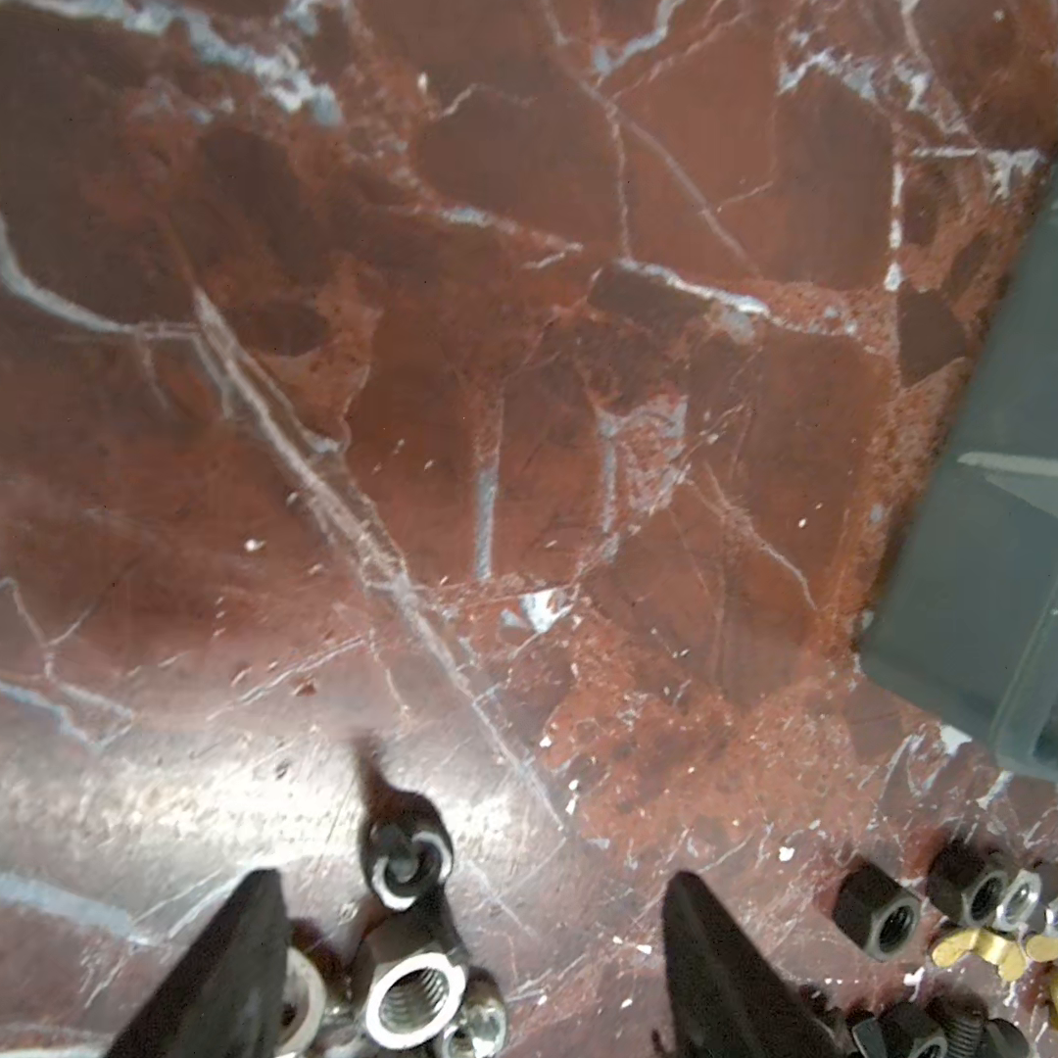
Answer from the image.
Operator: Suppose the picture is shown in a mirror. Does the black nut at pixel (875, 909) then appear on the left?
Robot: yes
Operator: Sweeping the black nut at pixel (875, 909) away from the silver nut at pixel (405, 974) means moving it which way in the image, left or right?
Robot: right
